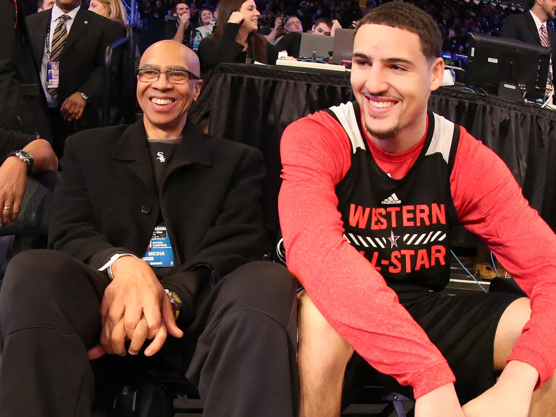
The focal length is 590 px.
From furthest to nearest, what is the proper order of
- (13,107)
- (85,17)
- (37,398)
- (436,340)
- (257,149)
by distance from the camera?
(85,17) > (13,107) > (257,149) > (436,340) > (37,398)

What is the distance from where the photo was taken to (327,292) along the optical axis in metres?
1.21

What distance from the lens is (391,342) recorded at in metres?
1.15

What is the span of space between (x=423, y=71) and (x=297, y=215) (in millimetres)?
501

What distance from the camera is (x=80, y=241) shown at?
1.56m

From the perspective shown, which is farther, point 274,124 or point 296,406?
point 274,124

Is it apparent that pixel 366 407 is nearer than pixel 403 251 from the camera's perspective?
No

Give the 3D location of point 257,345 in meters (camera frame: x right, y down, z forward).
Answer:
(-0.04, 0.26, 1.14)

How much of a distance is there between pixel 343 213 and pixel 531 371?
57 cm

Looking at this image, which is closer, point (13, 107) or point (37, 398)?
point (37, 398)

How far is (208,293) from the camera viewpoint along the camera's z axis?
5.02 ft

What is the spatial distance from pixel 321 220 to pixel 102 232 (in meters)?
0.69

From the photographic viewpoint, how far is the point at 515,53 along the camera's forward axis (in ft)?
11.0

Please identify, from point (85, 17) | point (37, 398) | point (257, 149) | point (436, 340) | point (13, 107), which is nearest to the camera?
point (37, 398)

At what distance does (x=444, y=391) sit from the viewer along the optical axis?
43.2 inches

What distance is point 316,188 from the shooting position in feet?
4.51

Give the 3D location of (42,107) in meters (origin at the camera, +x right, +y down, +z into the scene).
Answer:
(-1.21, -0.52, 3.06)

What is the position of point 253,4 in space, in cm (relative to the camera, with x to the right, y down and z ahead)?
(-17, -139, 406)

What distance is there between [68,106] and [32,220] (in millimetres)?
2009

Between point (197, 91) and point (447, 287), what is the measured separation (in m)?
1.83

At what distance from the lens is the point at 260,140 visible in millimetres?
3024

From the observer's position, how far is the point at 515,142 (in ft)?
9.91

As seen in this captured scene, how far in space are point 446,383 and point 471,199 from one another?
0.60 meters
